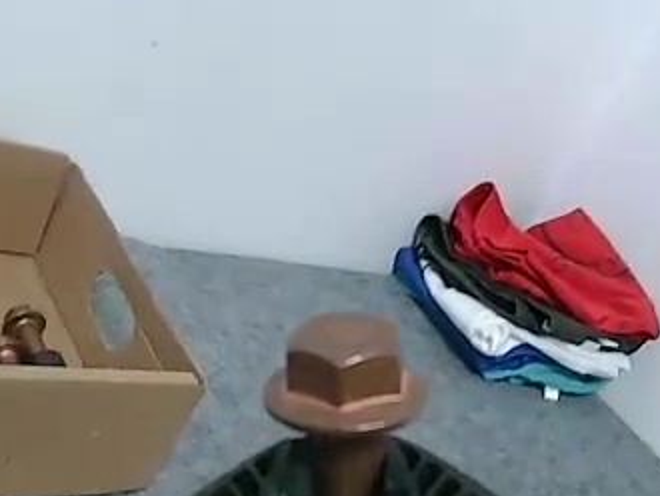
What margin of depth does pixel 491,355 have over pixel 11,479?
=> 0.308 m
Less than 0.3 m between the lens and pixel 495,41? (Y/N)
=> N
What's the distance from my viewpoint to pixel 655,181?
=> 0.754 m
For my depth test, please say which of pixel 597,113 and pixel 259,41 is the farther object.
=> pixel 597,113
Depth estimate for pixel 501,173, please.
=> 0.778 m
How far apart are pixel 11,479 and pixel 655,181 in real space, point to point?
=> 0.580 m
